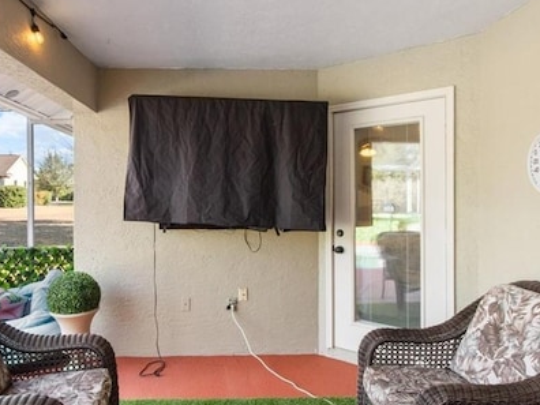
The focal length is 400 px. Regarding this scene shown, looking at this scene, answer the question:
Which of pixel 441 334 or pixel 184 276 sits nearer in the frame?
pixel 441 334

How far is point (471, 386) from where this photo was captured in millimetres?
1659

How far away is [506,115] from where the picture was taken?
2.58 meters

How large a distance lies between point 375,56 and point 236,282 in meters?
2.18

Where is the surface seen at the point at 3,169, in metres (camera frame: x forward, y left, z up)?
(4.66, 3.22, 0.39)

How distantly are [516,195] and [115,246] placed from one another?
9.68 ft

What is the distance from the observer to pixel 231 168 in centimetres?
316

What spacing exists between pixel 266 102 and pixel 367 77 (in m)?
0.84

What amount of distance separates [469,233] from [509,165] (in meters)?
0.57

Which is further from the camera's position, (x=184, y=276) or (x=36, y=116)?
(x=36, y=116)

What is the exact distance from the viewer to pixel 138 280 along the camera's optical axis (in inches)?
134

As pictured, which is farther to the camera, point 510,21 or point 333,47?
point 333,47

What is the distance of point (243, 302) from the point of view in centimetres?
349

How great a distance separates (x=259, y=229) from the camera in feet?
10.7

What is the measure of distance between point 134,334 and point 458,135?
3.01 meters

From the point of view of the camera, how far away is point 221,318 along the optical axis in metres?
3.47

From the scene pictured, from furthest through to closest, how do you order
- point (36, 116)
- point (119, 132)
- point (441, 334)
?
point (36, 116) > point (119, 132) > point (441, 334)

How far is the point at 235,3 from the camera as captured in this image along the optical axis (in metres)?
2.30

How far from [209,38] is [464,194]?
210 centimetres

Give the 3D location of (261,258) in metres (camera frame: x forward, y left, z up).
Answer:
(3.50, 0.09, -0.49)

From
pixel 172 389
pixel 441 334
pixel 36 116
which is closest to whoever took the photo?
pixel 441 334

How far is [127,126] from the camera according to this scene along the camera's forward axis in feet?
11.1

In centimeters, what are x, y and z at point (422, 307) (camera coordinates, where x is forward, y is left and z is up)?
(312, -114, -80)
